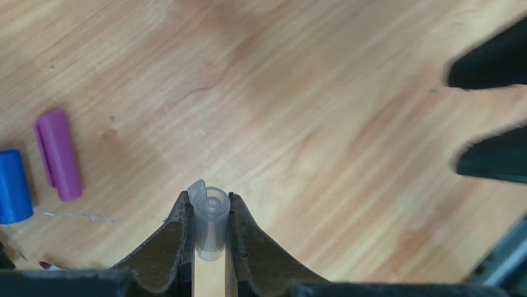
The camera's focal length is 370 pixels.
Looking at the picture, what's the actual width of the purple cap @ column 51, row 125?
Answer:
About 0.6 inches
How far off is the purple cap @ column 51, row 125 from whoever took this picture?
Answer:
About 6.5 inches
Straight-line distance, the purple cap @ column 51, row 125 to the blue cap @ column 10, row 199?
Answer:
About 1.4 inches
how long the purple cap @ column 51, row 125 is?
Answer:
About 1.6 inches
